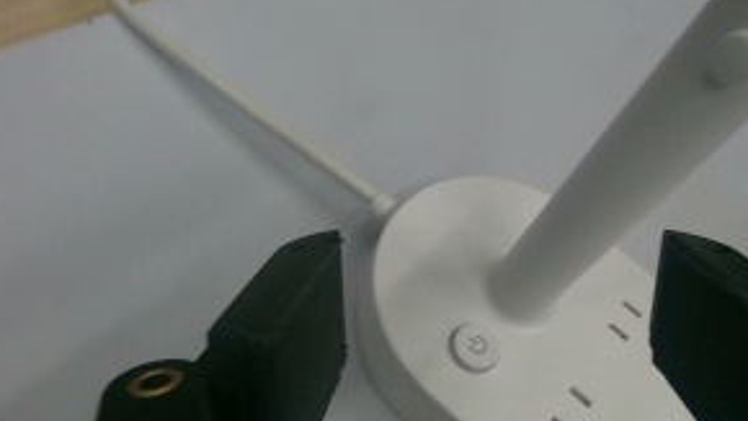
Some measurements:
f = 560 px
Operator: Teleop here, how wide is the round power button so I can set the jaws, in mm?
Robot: 16
